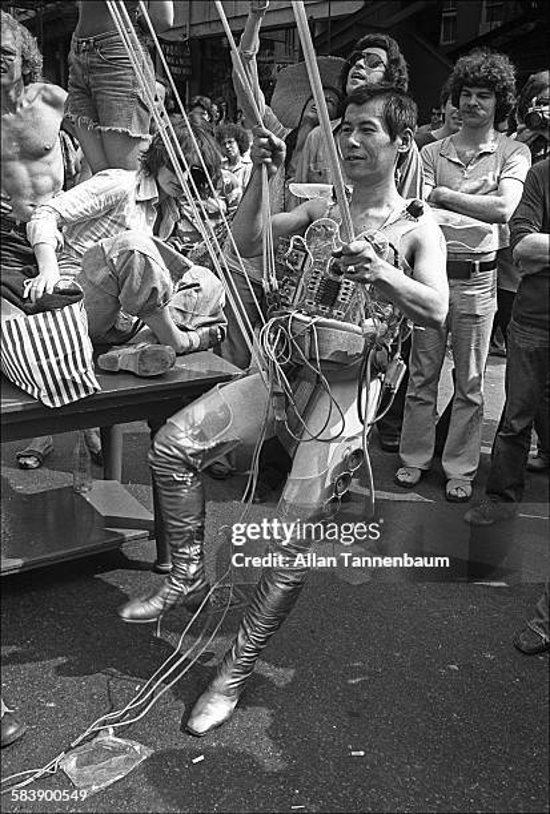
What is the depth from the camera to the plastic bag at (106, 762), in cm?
199.3
